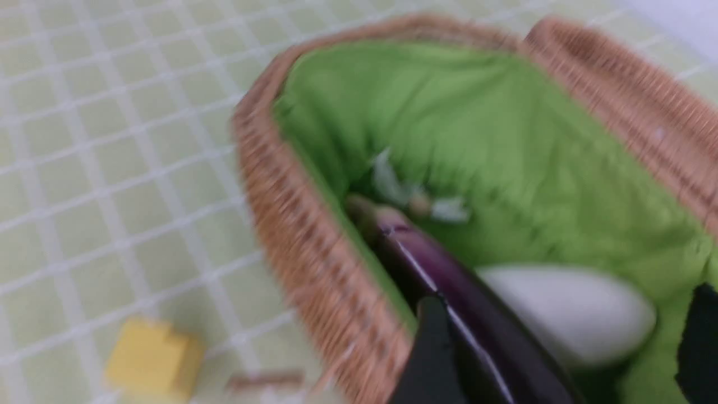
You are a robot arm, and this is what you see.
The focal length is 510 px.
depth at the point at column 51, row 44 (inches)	17.4
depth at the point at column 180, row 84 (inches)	16.6
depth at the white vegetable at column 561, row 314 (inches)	9.2
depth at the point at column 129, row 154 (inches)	14.8
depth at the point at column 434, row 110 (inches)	11.6
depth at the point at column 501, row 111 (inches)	11.1
